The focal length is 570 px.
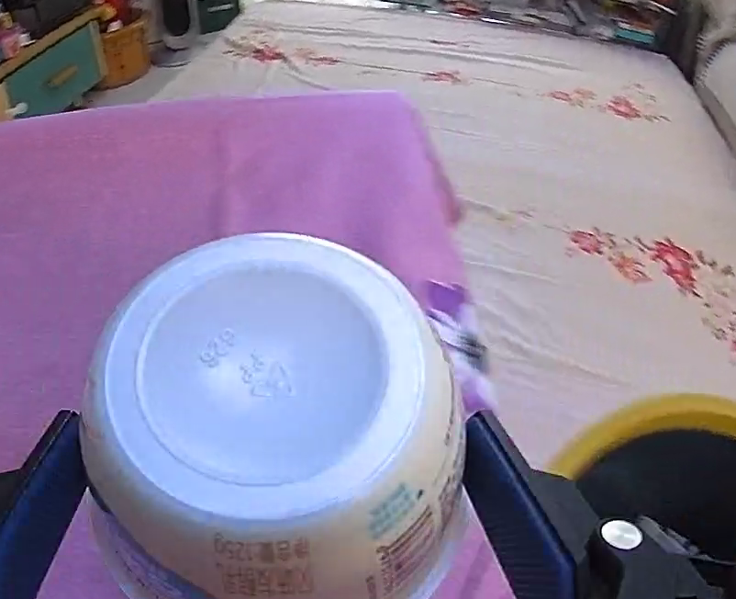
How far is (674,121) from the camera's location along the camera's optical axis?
5.161ft

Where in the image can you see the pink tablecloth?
(97,171)

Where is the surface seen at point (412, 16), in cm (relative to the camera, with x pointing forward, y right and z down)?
(206.9, 21.3, -112.4)

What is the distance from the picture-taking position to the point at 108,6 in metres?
1.83

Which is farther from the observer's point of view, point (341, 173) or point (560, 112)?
point (560, 112)

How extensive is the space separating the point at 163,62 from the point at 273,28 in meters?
0.51

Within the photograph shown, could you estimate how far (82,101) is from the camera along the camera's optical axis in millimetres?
1887

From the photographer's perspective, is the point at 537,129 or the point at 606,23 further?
the point at 606,23

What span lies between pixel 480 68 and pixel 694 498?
1.69m

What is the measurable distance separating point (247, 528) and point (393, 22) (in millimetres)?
2243

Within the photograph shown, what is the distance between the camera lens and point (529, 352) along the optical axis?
91.4cm

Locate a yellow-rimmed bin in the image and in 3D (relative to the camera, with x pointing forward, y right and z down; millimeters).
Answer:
(728,499), at (286, 232, 125)

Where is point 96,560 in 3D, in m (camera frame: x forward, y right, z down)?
(0.169, -0.093, 0.095)

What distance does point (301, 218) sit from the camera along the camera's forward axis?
0.968ft

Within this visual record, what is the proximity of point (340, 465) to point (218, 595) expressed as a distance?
0.03 meters

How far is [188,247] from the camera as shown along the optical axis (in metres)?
0.28

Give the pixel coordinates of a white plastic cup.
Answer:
(269, 435)

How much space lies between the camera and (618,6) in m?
1.99

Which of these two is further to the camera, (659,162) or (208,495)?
(659,162)

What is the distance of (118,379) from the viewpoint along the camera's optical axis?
0.09 m
